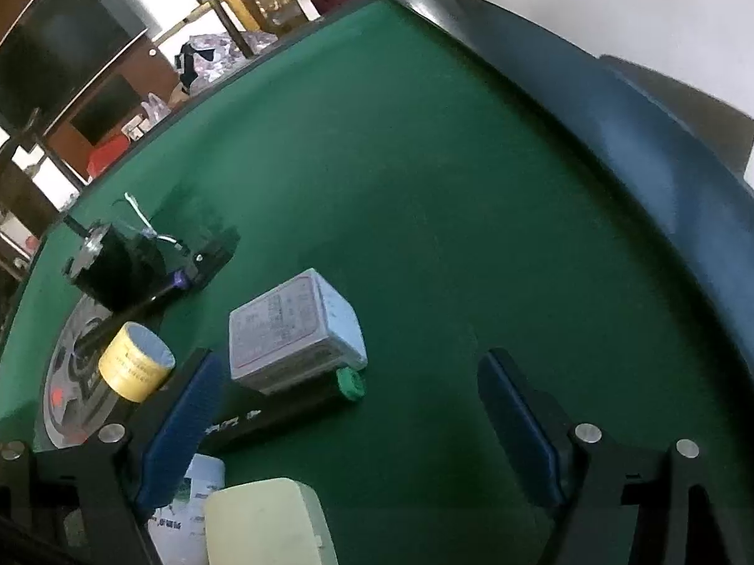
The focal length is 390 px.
**Question:** Placing a thin print of this photo face up on a lightbox and looking down, which side would the yellow roll appear on: left or right?
**Answer:** left

**Question:** If this photo were flipped left to right, which half would the yellow roll appear in, left or right?
**Answer:** right

